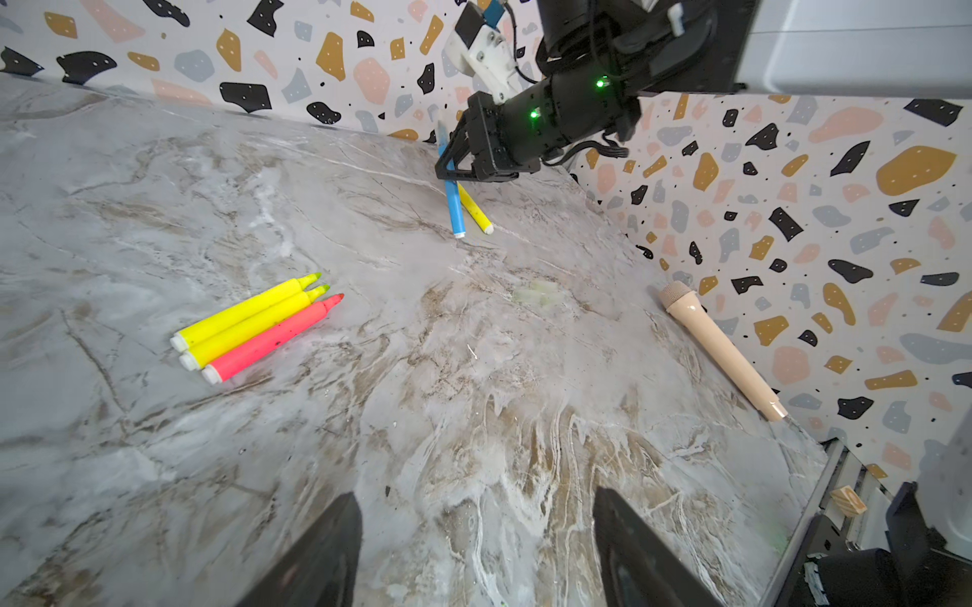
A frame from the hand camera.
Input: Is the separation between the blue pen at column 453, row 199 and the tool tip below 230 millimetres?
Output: No.
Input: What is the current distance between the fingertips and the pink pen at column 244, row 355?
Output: Approximately 236 millimetres.
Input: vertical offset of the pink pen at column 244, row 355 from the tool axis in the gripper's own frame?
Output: 48 millimetres down.
